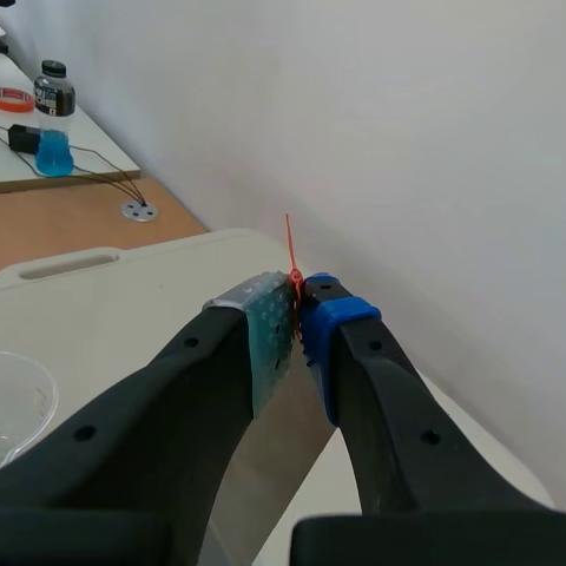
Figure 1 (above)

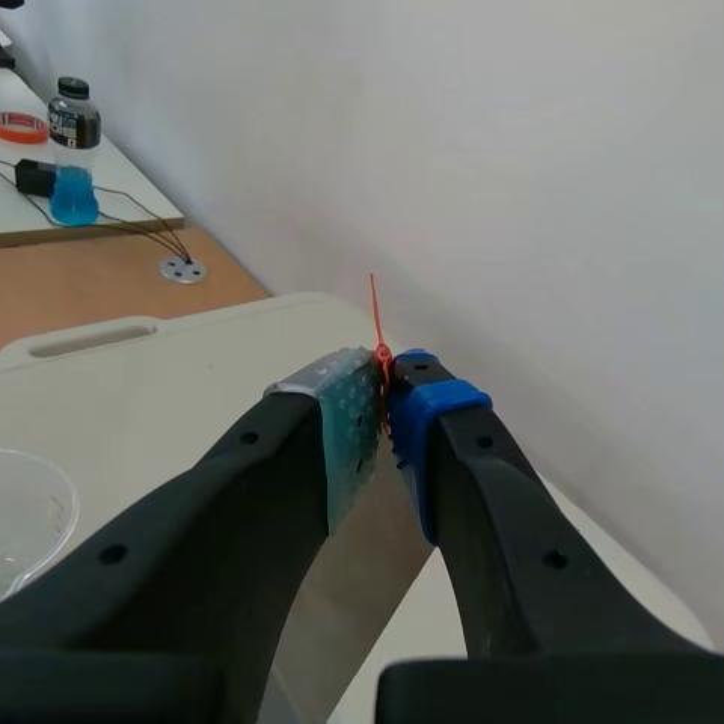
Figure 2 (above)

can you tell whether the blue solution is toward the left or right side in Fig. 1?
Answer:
left
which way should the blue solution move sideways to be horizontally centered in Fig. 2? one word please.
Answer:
right
